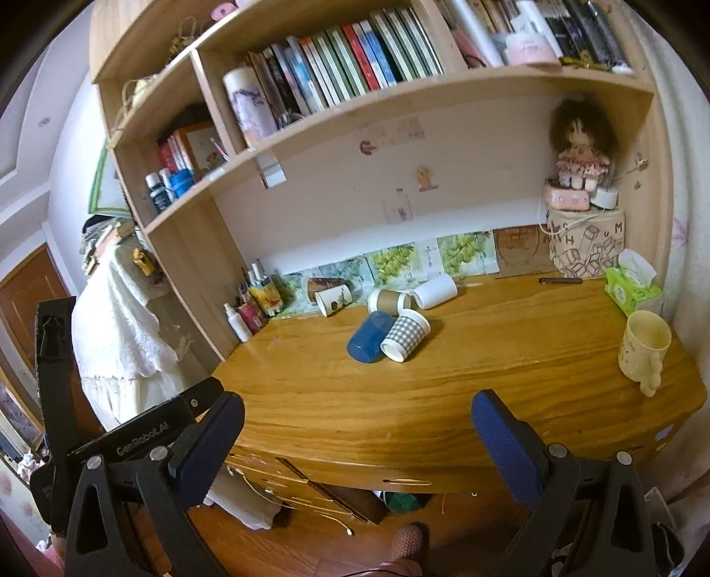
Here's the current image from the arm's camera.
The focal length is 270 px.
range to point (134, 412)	55.2 centimetres
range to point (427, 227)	67.8 centimetres
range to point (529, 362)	39.5 centimetres
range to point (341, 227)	74.1 centimetres
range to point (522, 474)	6.6 centimetres
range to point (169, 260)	60.9 centimetres
